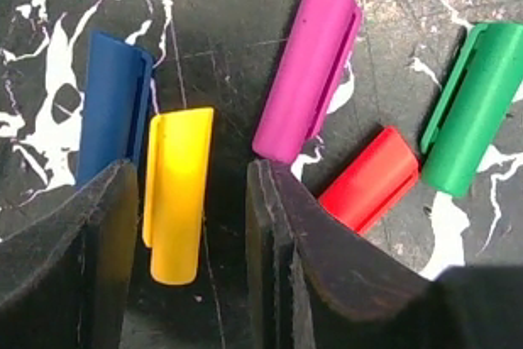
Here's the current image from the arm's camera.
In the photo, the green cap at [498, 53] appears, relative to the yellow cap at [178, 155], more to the right.
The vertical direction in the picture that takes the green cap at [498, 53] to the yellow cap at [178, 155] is down.
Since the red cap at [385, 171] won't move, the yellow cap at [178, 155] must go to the right in the image to meet it.
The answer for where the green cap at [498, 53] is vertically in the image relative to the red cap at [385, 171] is up.
